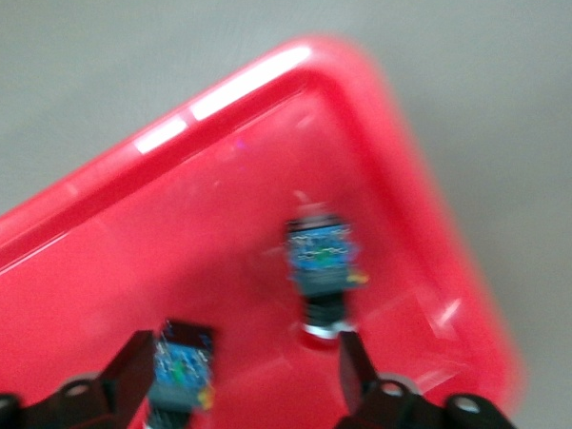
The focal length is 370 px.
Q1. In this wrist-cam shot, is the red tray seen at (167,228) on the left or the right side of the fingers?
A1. Left

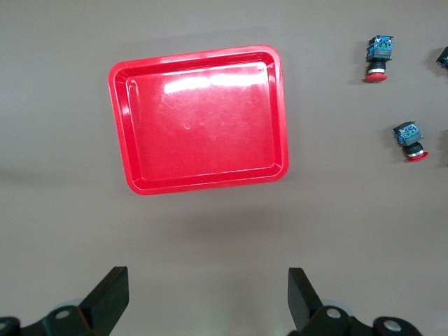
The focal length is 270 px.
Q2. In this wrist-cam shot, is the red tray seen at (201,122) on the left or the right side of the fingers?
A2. Left

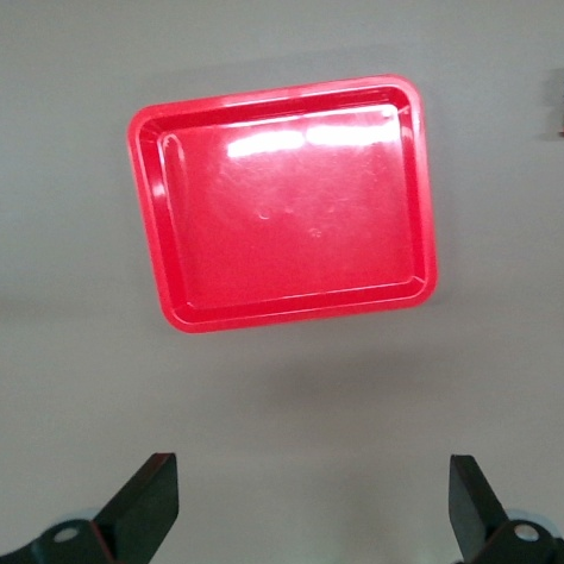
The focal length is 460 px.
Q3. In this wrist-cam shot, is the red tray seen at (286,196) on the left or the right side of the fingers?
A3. Left

